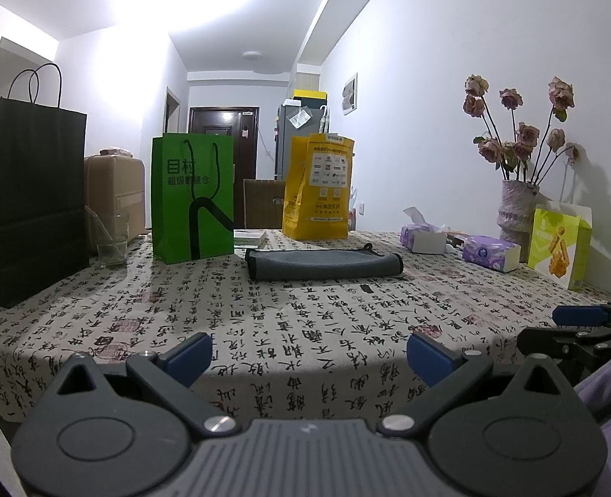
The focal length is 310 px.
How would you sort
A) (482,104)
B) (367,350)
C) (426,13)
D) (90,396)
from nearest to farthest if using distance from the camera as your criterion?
(90,396)
(367,350)
(482,104)
(426,13)

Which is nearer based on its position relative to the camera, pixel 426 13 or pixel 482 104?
pixel 482 104

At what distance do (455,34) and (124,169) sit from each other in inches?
57.66

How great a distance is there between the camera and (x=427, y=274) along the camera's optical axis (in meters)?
0.604

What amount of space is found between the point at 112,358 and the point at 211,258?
40.4 centimetres

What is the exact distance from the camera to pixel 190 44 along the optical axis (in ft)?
10.319

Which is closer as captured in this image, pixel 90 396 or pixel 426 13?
pixel 90 396

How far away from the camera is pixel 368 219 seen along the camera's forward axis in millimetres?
2253

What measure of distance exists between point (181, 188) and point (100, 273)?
0.239 m

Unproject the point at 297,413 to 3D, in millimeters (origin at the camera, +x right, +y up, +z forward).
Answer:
(-8, -166, 278)

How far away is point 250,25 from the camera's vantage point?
2.775 m

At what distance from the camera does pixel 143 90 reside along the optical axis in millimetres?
2485

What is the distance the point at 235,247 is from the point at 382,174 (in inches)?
59.25

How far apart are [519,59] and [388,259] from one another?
0.945 m

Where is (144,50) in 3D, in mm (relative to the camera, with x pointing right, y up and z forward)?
(-1707, 2125, 2405)

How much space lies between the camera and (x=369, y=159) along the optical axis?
2196 millimetres

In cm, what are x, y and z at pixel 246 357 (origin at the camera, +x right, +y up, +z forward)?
(-6.0, -10.9, 28.9)

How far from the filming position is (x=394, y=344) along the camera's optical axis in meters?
0.322

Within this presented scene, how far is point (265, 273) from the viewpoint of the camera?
0.514 meters

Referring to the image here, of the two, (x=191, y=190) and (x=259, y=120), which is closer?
(x=191, y=190)

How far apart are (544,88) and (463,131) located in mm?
475

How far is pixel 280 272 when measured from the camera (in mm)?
521

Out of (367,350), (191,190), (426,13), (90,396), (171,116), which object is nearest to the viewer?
(90,396)
